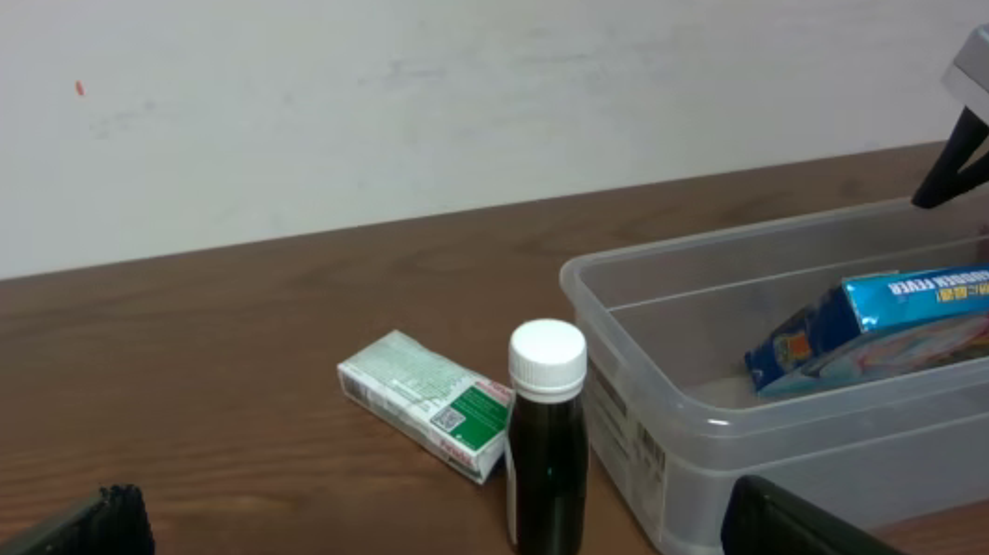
(1) Is the statement 'the shiny dark bottle at [546, 473] is to the left of the gripper, as the camera sees it' false or true?
Solution: False
(2) Would the glossy blue printed-card box at [883, 324] sit on the left once the photo is rotated through 180 degrees?
Solution: Yes
